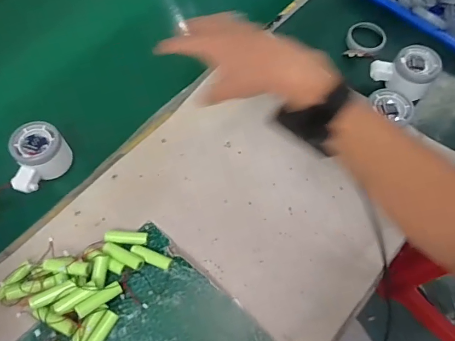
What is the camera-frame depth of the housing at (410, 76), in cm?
53.6
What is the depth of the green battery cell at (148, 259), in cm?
43.7
